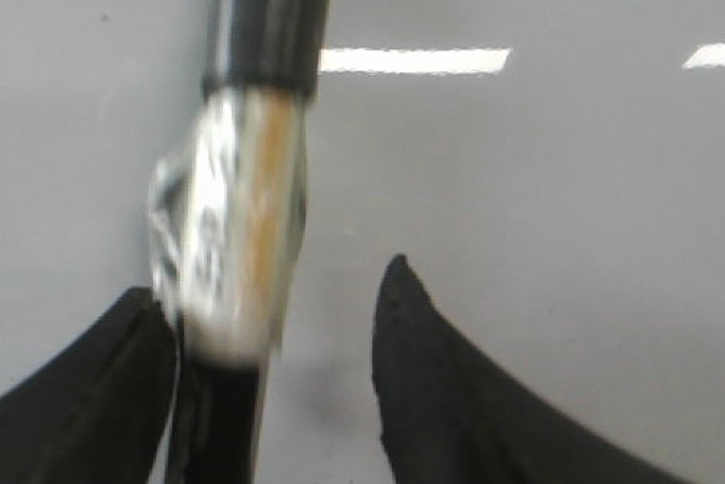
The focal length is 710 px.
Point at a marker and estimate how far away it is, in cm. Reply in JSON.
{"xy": [227, 200], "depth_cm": 11.5}
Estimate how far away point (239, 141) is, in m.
0.12
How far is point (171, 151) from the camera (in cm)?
14.0
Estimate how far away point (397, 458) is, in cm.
11.3
